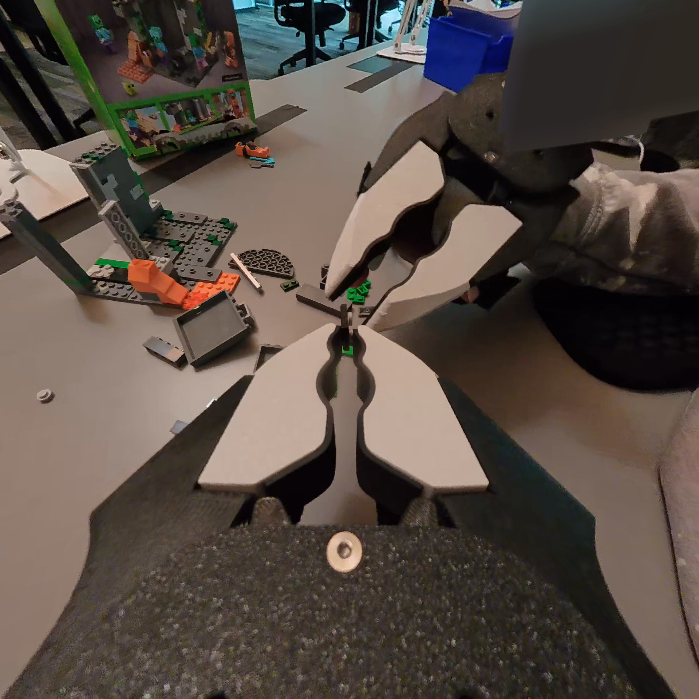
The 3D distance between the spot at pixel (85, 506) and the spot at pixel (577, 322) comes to 36.9 centimeters.
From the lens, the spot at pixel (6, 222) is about 19.5 centimeters away.
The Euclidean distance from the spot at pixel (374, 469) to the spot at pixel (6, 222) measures 28.9 centimeters.
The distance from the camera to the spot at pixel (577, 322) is 24.7 centimeters.
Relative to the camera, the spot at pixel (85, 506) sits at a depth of 16.5 centimeters.
